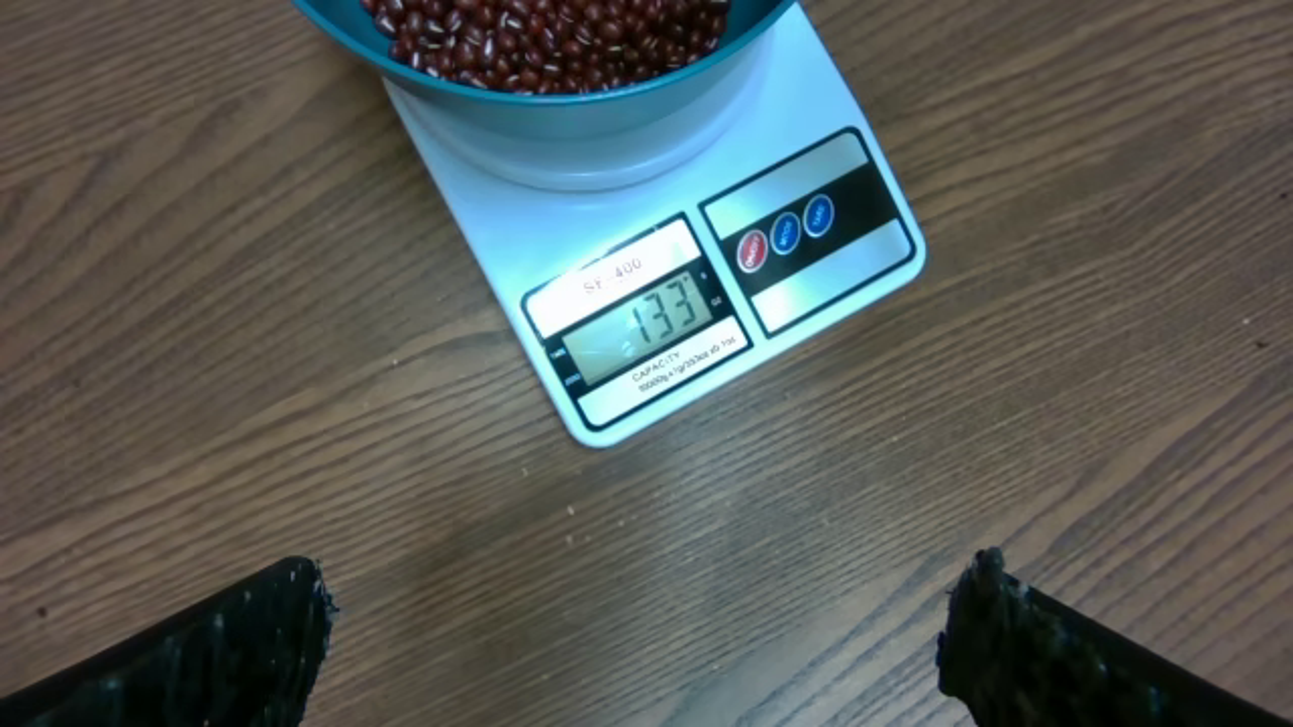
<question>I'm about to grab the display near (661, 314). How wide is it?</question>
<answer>2.0 centimeters</answer>
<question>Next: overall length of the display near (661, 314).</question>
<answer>5.1 centimeters</answer>
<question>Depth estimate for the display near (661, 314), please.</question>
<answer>23.7 centimeters</answer>
